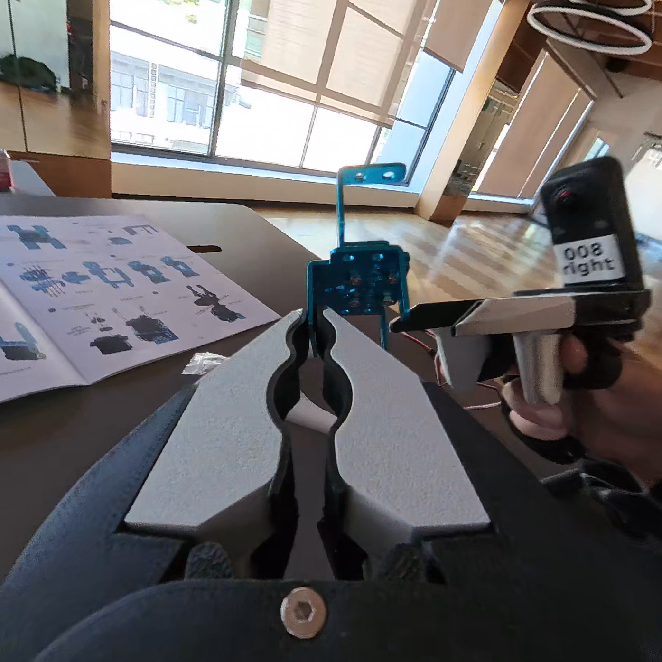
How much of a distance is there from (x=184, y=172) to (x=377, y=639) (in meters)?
3.809

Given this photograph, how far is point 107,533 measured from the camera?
6.1 centimetres

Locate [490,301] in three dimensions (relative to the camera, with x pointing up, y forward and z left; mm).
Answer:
(14, 187, -76)

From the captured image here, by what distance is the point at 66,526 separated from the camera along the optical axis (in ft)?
0.201

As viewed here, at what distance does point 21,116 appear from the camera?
218.1 cm

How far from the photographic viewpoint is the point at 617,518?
1.022ft

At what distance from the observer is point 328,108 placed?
176.35 inches

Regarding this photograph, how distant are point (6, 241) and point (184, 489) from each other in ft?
1.483

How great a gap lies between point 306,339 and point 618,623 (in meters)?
0.095

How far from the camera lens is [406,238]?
5.009m

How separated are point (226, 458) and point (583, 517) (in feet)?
1.166

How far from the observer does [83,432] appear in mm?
240

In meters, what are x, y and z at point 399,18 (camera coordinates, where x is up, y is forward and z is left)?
(3.438, 4.418, -0.740)

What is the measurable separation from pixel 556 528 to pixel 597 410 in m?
0.232

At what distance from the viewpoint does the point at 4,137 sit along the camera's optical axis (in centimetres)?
217.6

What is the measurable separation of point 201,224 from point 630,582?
62.1 cm

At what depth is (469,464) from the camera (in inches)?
2.95

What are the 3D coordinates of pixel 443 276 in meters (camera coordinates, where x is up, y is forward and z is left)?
(0.565, 4.172, -1.184)
